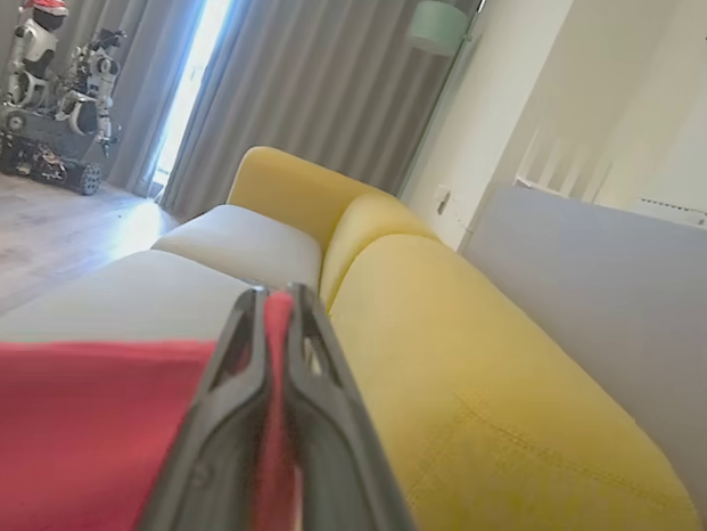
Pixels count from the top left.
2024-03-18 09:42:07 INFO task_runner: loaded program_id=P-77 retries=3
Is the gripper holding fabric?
Yes, the gripper is holding a piece of fabric.
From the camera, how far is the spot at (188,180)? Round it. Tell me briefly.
Along the camera's viewing axis, the spot at (188,180) is 360cm out.
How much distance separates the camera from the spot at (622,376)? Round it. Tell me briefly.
The camera sees the spot at (622,376) at a depth of 80cm.
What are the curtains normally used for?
Blocking light and giving privacy
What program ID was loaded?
The loaded program ID was P-77.
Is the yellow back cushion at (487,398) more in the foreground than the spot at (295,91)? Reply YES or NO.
YES
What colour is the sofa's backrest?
Yellow
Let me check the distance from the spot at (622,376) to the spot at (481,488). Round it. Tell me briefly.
The straight-line distance between the spot at (622,376) and the spot at (481,488) is 40cm.
